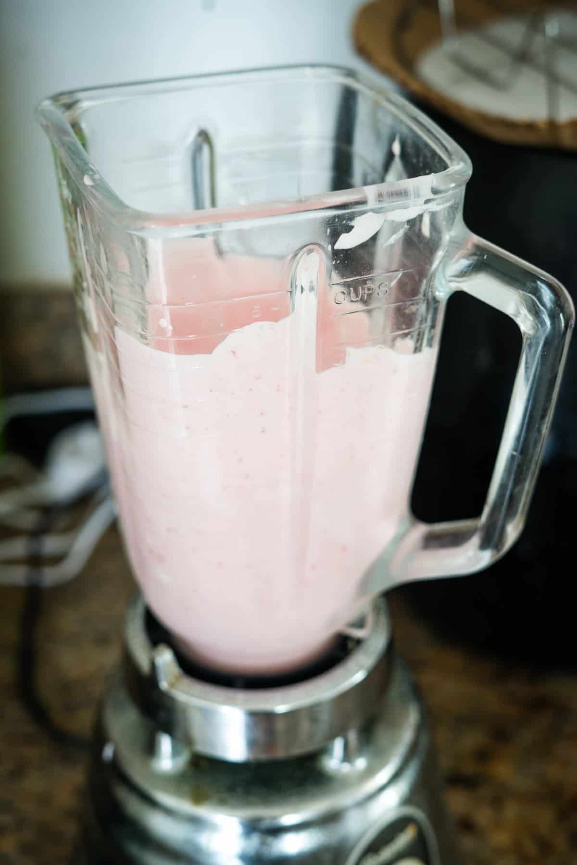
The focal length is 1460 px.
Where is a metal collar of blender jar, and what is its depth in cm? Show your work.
Position in the image: (255, 709)
Edges: (131, 696), (380, 700)
Span in the image = √((380 − 131)² + (700 − 696)²) = 249 px
Physical span ≈ 10.2 cm
Depth = focal length × physical span / span in the image = 1460 × 10.2 / 249 = 59.8 cm
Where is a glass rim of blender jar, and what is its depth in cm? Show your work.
Position in the image: (254, 213)
Edges: (54, 147), (469, 161)
Span in the image = √((469 − 54)² + (161 − 147)²) = 415 px
Physical span ≈ 14.7 cm
Depth = focal length × physical span / span in the image = 1460 × 14.7 / 415 = 51.7 cm
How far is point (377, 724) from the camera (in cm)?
63.4
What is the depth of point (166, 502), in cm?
56.5
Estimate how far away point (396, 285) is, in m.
0.535
